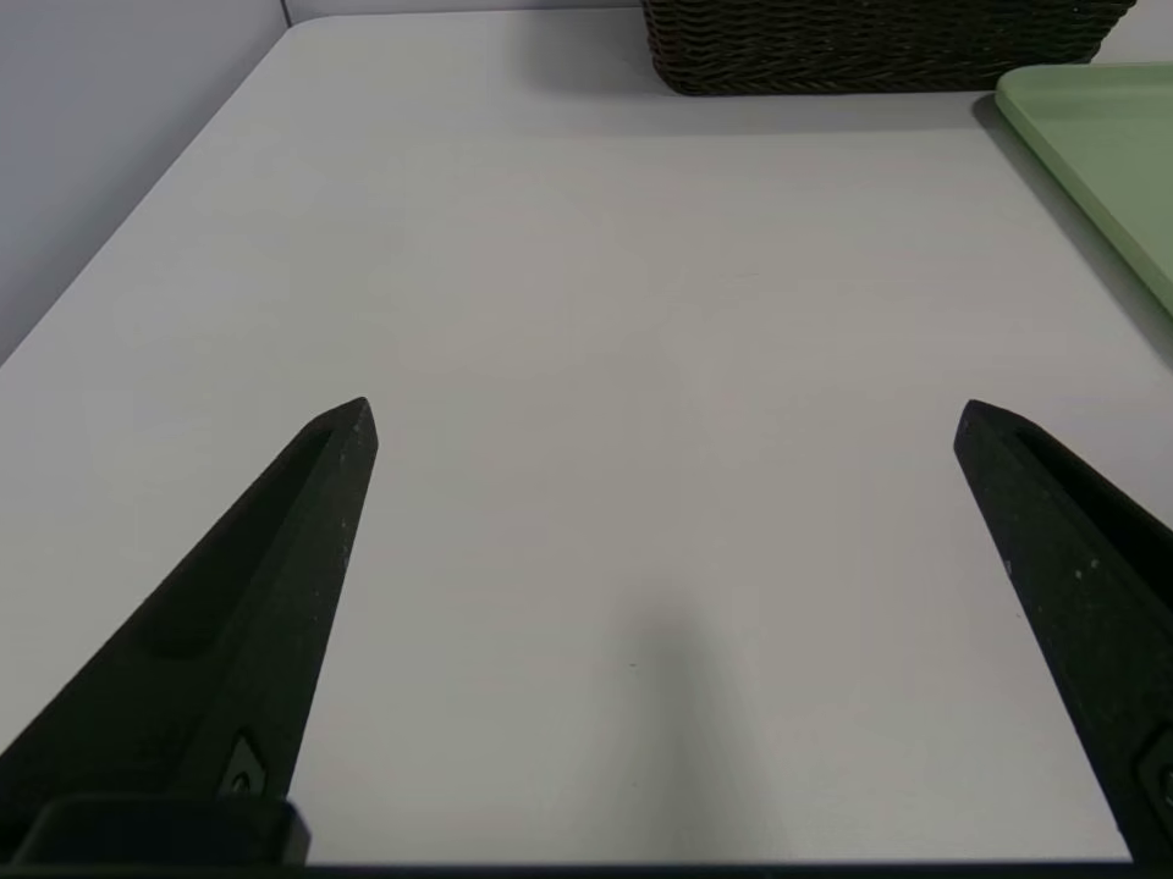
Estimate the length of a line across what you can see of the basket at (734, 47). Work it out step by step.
True span: about 23.9 cm
Edge pixels: (650, 47), (1097, 47)
Apparent span = 1097 - 650 = 447 px
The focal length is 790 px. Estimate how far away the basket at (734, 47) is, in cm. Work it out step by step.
Distance from the camera = focal length * true span / apparent span = 790 * 23.9 / 447 = 42.2 cm
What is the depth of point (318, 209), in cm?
35.7
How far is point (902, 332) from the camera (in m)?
0.281
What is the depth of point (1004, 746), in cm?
17.6
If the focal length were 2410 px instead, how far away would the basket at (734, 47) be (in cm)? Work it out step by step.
Distance from the camera = focal length * true span / apparent span = 2410 * 23.9 / 447 = 128.9 cm
